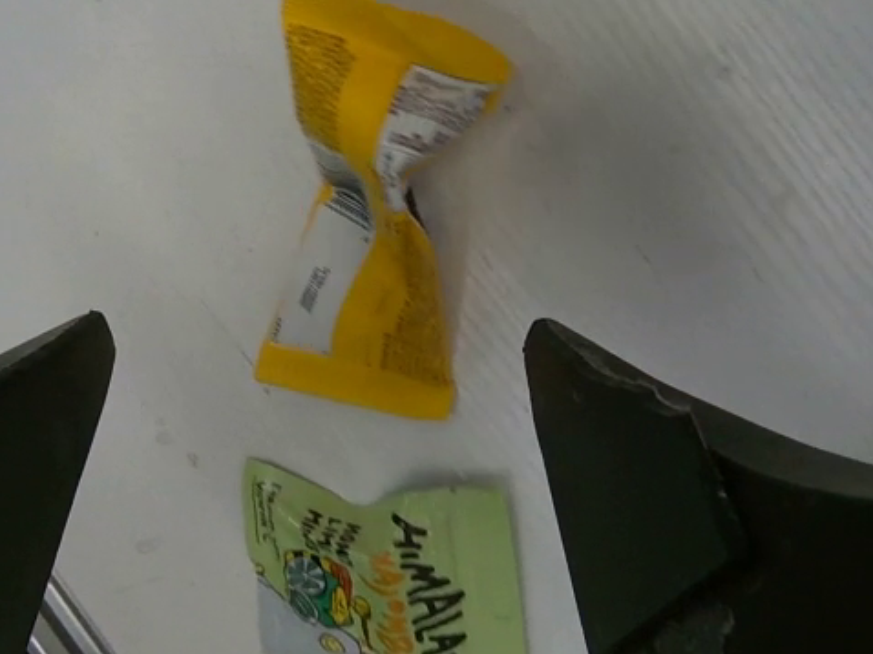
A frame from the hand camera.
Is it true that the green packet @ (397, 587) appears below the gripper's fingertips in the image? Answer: yes
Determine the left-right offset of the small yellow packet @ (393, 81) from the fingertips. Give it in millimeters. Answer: right by 17 millimeters
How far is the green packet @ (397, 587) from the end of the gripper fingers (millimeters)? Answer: 137 millimeters
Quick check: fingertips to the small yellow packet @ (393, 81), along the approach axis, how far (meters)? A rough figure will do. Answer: 0.07 meters
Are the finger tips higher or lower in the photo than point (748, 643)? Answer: higher
